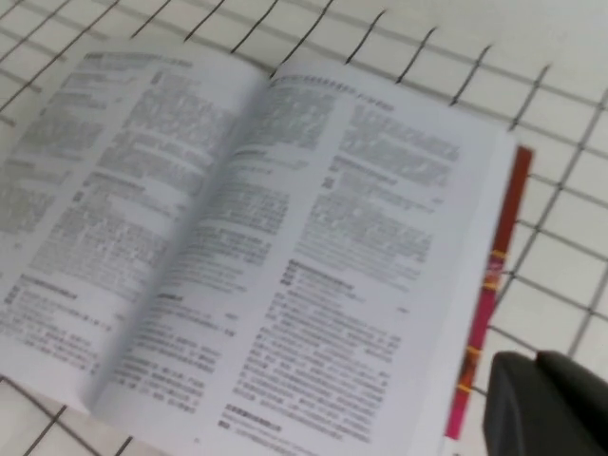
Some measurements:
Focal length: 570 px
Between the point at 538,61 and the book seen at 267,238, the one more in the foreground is the book seen at 267,238.
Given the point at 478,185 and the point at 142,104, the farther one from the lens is the point at 142,104.
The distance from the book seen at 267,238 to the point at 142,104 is 201 mm.
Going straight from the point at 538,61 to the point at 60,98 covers 423 mm.
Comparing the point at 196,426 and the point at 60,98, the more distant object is the point at 60,98.
